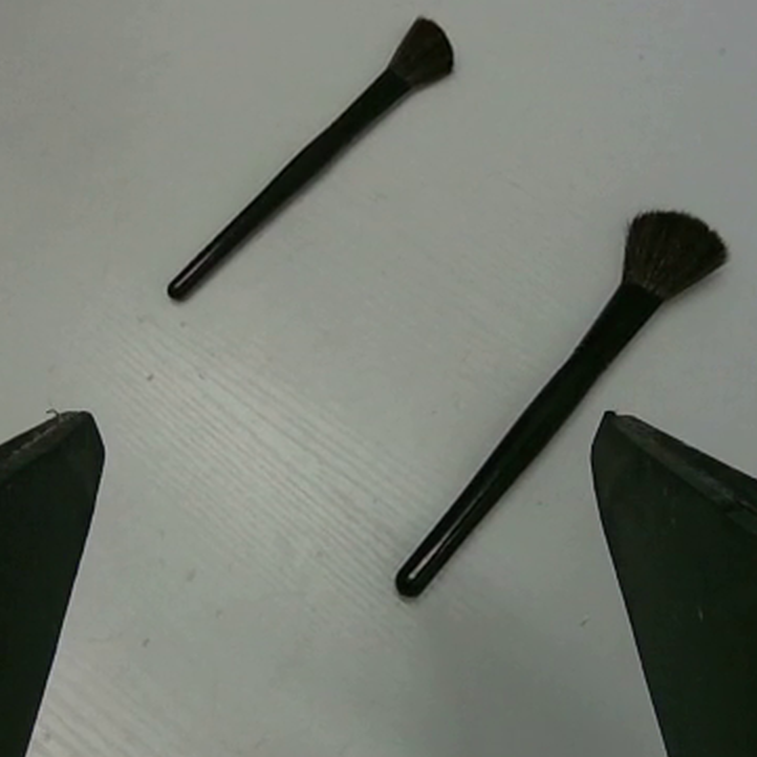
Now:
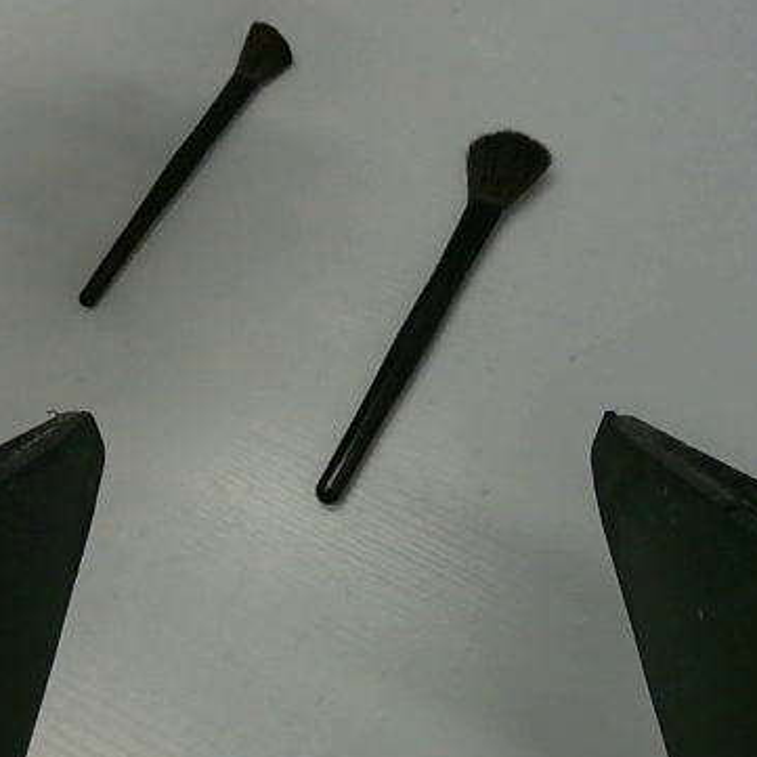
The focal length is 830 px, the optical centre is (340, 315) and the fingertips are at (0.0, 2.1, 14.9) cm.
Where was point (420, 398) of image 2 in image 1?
[530, 497]
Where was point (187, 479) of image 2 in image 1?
[250, 525]
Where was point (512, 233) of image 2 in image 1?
[668, 329]
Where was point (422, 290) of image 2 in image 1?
[555, 373]
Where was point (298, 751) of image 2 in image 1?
out of view
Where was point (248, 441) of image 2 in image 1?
[327, 498]
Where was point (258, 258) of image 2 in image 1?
[376, 290]
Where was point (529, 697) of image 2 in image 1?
out of view
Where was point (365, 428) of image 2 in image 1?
[463, 521]
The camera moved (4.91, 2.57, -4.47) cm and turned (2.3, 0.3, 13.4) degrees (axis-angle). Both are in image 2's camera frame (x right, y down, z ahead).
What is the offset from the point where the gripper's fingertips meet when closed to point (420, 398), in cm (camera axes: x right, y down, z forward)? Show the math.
In image 1: (530, 497)
Lens distortion: small
Corrected for the turn = (530, 497) rotated by (-2.3, -0.3, -13.4) degrees = (568, 483)
Disparity in x = 568 - 420 = 148 px
Pixels from centre = 568 - 340 = 228 px
Depth = (focal length * move right - pixels from centre * move ahead) / disparity = (830 * 4.91 - 228 * (-4.47)) / 148 = (4075.3 - (-1019.16)) / 148 = 5094.46 / 148 = 34.4 cm
Right of the camera = (x - centre x) * depth / focal length = (420 - 340) * 34.4 / 830 = 3.3 cm
Down from the camera = (y - centre y) * depth / focal length = (398 - 315) * 34.4 / 830 = 3.4 cm
Offset = (right, down, depth) - fingertips = (3.3, 3.4, 34.4) - (0.0, 2.1, 14.9) = (3.3, 1.3, 19.5) cm
Between the fingers? no
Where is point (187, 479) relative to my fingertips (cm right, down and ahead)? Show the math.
In image 1: (250, 525)
Lens distortion: small
Corrected for the turn = (250, 525) rotated by (-2.3, -0.3, -13.4) degrees = (300, 577)
Disparity in x = 300 - 187 = 113 px
Pixels from centre = 300 - 340 = -40 px
Depth = (focal length * move right - pixels from centre * move ahead) / disparity = (830 * 4.91 - (-40) * (-4.47)) / 113 = (4075.3 - 178.8) / 113 = 3896.5 / 113 = 34.5 cm
Right of the camera = (x - centre x) * depth / focal length = (187 - 340) * 34.5 / 830 = -6.4 cm
Down from the camera = (y - centre y) * depth / focal length = (479 - 315) * 34.5 / 830 = 6.8 cm
Offset = (right, down, depth) - fingertips = (-6.4, 6.8, 34.5) - (0.0, 2.1, 14.9) = (-6.4, 4.7, 19.6) cm
Between the fingers? no
